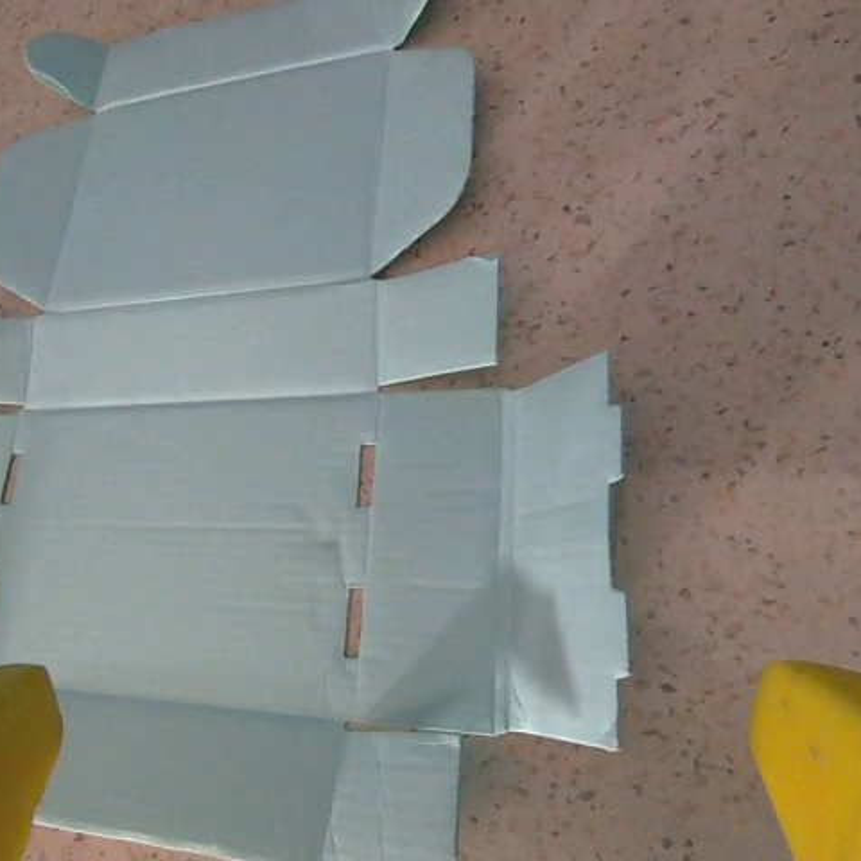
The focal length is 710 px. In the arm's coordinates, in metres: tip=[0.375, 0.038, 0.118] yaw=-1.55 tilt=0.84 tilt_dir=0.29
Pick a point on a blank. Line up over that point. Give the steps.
Blank: pixel (210, 521)
Going straight down, the gripper lands at: (516, 693)
Error right in the image: about -0.098 m
Error up in the image: about 0.055 m
Image right, in the arm's axes = (cos(yaw), sin(yaw)) = (cos(-1.55), sin(-1.55)) = (0.021, -1.000)
Image up, in the arm's axes = (-sin(yaw), cos(yaw)) = (1.000, 0.021)
Move = error right * image right + error up * image up = -0.098 * (0.021, -1.000) + 0.055 * (1.000, 0.021) = (0.053, 0.099) m
New position = tip + move = (0.375, 0.038) + (0.053, 0.099) = (0.428, 0.137) m
Distance to move = sqrt(0.053^2 + 0.099^2) = 0.112 m
Lined up already (within 0.02 m)? 0.112 >= 0.02, so no
